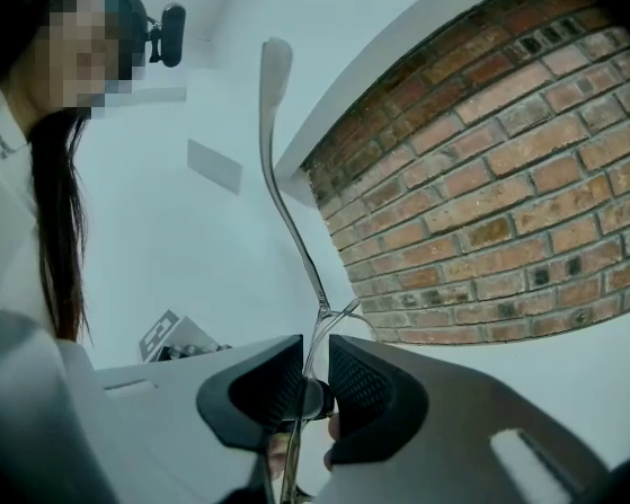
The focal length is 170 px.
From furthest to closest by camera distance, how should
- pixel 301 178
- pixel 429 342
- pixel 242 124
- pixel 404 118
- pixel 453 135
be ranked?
1. pixel 301 178
2. pixel 242 124
3. pixel 429 342
4. pixel 404 118
5. pixel 453 135

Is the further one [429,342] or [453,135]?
[429,342]

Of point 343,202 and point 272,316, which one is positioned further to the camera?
point 343,202

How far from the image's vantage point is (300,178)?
62.5 centimetres

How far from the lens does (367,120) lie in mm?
387

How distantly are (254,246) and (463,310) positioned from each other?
59.6 centimetres

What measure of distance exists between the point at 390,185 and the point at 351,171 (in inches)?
5.35

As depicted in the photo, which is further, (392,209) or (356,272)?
(356,272)

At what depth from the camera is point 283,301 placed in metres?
0.49

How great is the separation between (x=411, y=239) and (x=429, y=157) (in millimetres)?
200

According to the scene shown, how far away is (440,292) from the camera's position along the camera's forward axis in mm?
358

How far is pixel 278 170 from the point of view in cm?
52.5

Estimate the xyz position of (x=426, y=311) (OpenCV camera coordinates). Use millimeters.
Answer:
(301, 162, 394)

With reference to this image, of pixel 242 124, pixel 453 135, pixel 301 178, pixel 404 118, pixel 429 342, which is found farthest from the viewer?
pixel 301 178

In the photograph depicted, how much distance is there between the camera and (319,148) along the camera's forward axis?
54.3 centimetres

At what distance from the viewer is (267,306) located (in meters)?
0.47

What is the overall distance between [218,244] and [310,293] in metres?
0.32

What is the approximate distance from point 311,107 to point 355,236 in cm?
37.7

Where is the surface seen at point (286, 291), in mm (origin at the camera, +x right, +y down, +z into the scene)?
(-86, 120, 505)

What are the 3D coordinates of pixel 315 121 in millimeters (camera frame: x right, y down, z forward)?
(-1, -335, 372)

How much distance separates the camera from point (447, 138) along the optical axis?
0.878 feet

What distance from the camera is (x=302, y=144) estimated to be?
1.462 ft

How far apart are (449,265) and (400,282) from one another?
0.461 ft
